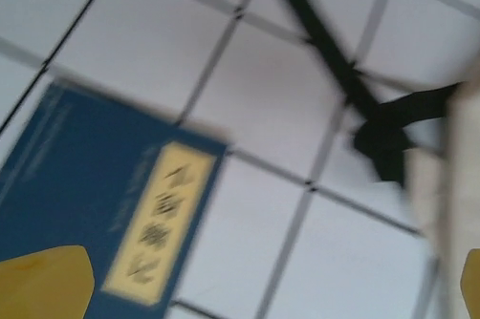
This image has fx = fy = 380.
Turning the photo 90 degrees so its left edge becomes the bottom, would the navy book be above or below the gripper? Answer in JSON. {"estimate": "below"}
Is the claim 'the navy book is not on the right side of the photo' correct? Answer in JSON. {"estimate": "yes"}
